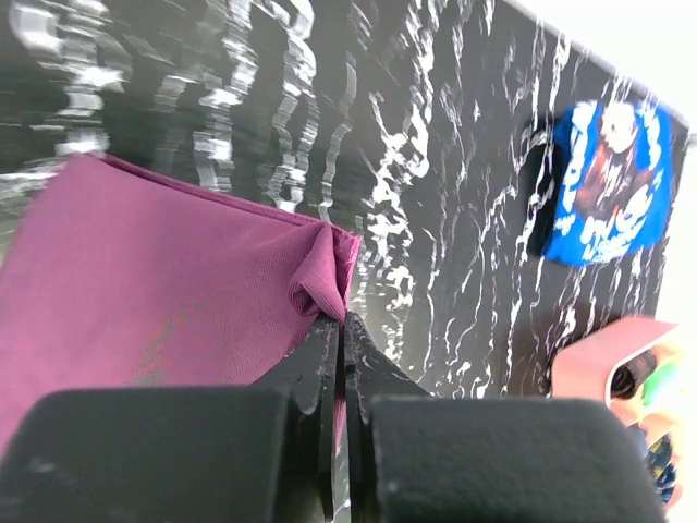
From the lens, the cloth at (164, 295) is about 24.2 centimeters away.
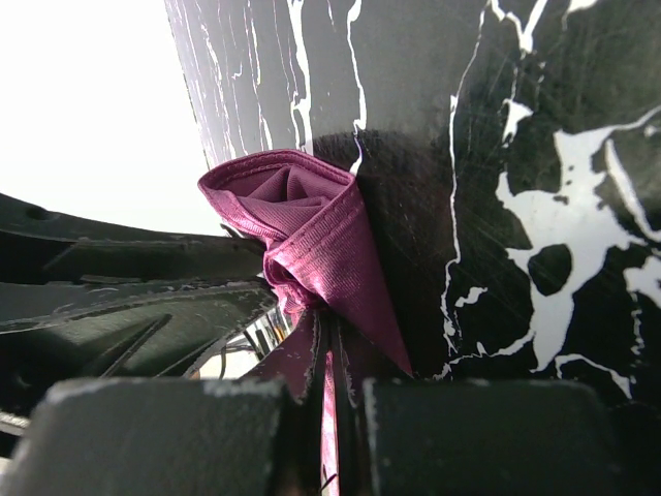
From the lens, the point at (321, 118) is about 12.3 centimeters away.
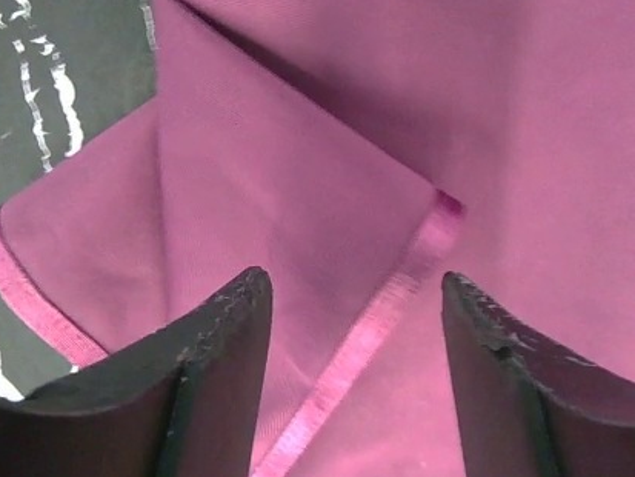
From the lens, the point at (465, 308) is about 11.7 centimeters away.
